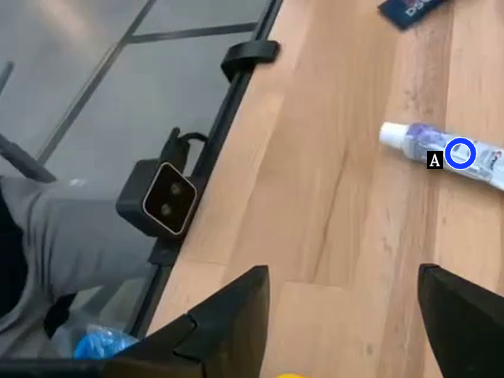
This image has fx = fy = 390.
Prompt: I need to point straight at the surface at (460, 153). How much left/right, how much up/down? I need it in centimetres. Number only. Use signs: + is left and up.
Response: -9.0, +0.5

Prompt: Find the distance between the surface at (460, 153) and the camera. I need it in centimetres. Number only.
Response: 24.9

